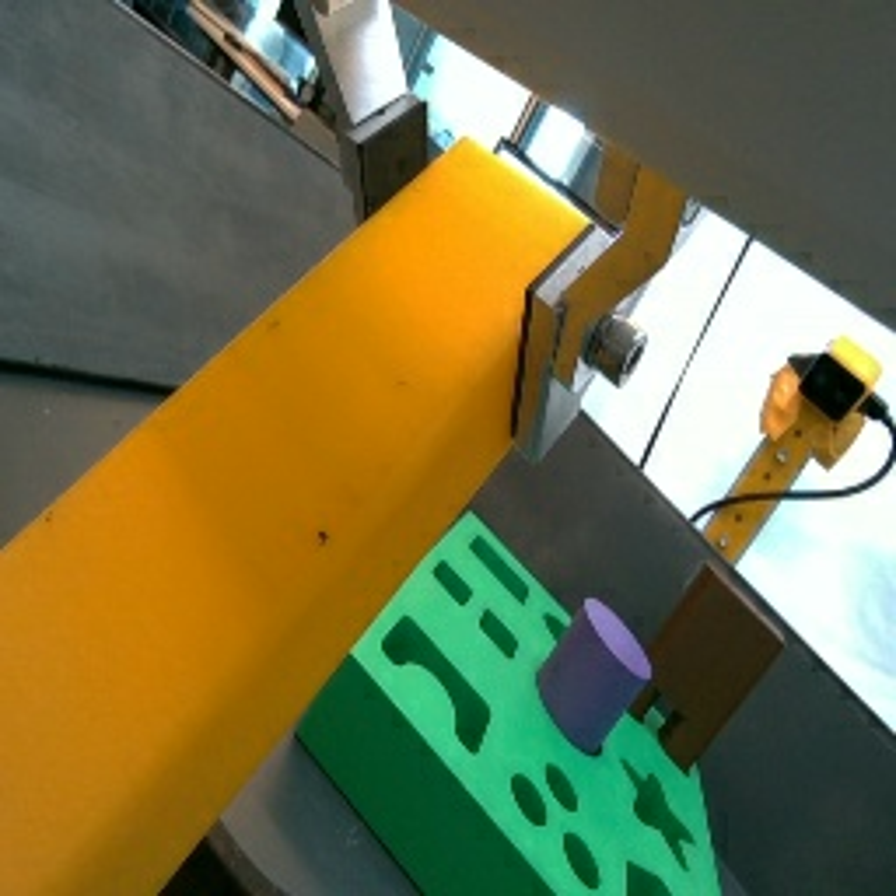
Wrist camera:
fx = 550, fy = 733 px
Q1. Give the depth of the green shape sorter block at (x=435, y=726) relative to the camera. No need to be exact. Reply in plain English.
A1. 0.26 m or so.

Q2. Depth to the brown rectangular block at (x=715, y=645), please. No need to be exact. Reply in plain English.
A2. The brown rectangular block at (x=715, y=645) sits about 0.38 m away.

